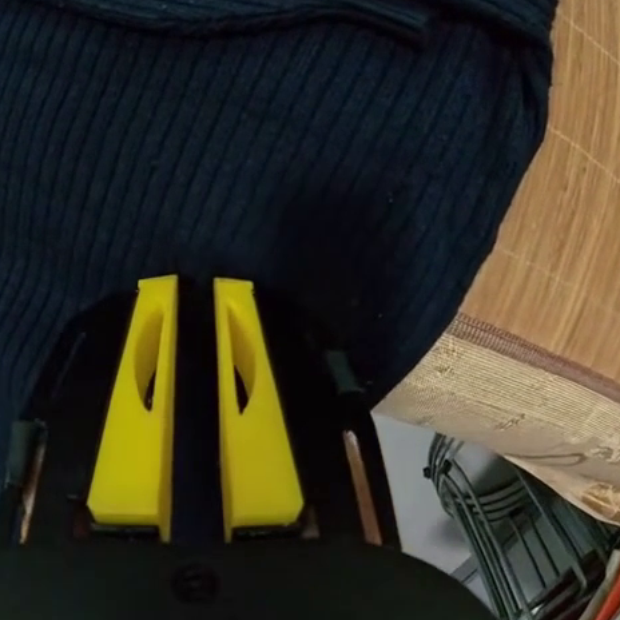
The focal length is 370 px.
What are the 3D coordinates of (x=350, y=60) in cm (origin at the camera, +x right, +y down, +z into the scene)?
(2.2, -9.9, 13.3)

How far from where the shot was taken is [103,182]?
0.440 feet

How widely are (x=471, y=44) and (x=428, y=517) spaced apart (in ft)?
3.92

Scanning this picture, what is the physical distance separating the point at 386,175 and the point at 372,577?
13.7cm

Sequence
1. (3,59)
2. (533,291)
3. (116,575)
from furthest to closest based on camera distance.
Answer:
(533,291)
(3,59)
(116,575)

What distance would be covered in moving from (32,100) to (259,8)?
0.11 m

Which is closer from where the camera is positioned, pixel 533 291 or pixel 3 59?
pixel 3 59

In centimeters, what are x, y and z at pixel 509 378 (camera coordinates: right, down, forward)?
(11.0, 3.6, 19.2)

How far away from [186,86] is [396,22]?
90 mm

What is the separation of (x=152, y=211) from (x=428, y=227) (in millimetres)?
115

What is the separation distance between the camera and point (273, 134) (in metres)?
0.14

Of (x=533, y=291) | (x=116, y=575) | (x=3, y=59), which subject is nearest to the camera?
(x=116, y=575)

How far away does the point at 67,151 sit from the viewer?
128 mm

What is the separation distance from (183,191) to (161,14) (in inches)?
3.06

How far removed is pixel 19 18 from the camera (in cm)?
10.4

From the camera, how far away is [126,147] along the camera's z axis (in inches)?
5.22

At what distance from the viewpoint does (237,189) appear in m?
0.14

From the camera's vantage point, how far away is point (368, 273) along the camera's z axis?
157 mm

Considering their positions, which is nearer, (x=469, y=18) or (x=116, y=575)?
(x=116, y=575)

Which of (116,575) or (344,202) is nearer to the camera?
(116,575)

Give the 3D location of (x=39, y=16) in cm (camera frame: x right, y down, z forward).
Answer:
(-11.3, -13.8, 10.6)

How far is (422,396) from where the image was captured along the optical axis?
19.5cm

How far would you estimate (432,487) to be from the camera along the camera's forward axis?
3.222ft
